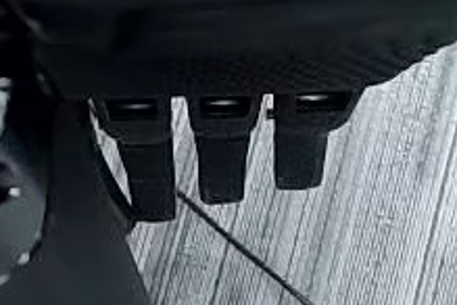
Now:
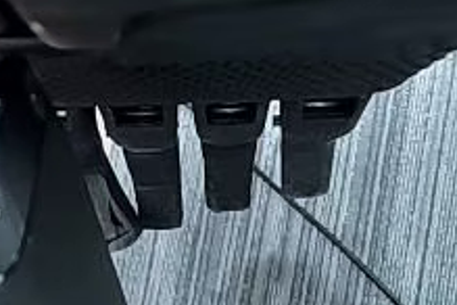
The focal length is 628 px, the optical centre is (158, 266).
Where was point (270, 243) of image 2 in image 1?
hidden
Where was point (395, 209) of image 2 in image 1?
hidden
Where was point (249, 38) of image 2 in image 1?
on the gripper
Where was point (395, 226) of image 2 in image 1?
hidden
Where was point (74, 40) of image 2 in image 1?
on the gripper
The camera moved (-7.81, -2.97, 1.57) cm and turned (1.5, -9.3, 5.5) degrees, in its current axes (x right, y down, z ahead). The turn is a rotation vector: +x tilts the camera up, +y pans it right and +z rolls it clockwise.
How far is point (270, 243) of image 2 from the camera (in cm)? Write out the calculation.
Match in image 1: hidden, so can't triangulate
Estimated depth ≈ 61.7 cm
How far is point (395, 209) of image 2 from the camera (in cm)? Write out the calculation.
Match in image 1: hidden, so can't triangulate
Estimated depth ≈ 58.4 cm
